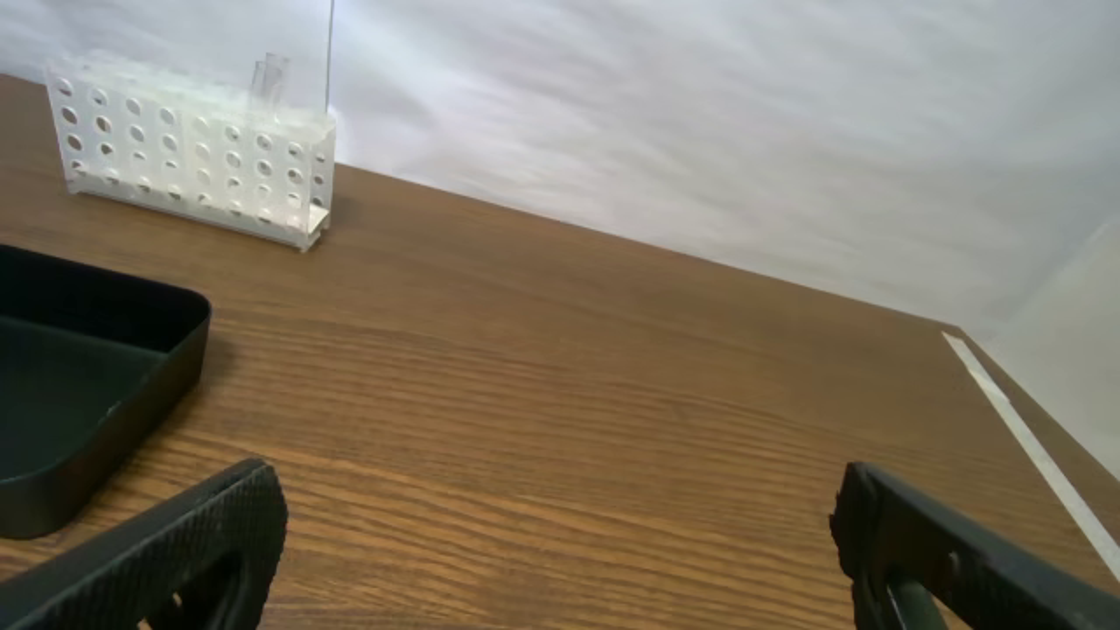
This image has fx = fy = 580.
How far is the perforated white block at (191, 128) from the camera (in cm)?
44.0
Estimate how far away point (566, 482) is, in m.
0.33
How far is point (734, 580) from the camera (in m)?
0.31
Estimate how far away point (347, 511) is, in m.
0.28
